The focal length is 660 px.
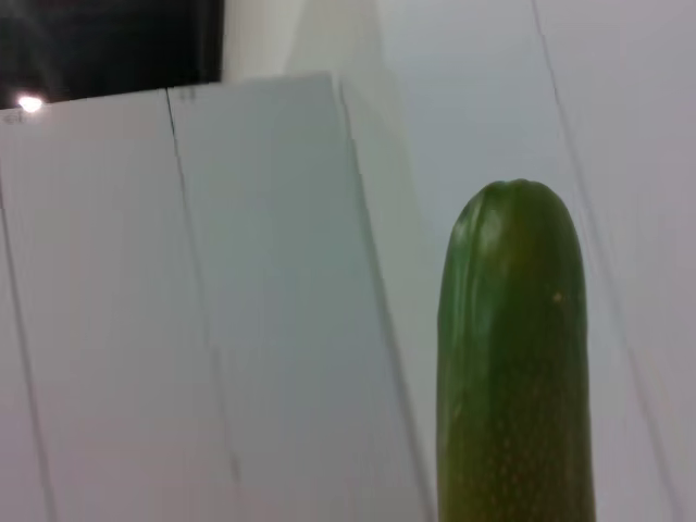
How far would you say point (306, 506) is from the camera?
1.303m

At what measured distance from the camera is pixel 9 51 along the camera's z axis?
146.53 inches

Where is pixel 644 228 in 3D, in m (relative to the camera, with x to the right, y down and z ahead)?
(0.242, -0.029, 0.555)

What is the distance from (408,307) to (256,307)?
33.7 cm

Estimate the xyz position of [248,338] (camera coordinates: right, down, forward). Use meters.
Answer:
(-0.216, 0.153, 1.332)

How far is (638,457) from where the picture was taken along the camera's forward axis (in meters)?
0.616

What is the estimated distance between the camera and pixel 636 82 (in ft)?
1.758

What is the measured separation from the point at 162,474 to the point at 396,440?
462 mm

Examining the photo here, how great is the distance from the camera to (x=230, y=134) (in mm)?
1369

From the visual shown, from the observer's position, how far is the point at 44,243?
1.315 meters

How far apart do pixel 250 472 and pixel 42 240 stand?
615mm

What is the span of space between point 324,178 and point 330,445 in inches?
21.45

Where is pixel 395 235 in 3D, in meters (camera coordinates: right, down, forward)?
(0.072, -0.051, 1.184)

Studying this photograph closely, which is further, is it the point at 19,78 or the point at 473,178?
the point at 19,78

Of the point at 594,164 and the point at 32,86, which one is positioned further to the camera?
the point at 32,86

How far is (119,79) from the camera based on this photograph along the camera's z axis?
392.5 cm

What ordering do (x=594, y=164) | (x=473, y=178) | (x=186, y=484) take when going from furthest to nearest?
1. (x=186, y=484)
2. (x=473, y=178)
3. (x=594, y=164)

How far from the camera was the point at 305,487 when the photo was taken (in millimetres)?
1307

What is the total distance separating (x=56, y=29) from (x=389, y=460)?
339.7cm

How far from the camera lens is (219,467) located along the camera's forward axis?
130.1 cm

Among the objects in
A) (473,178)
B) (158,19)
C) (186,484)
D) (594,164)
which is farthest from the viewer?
(158,19)

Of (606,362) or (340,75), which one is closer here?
(606,362)

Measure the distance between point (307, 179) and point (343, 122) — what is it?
0.146m
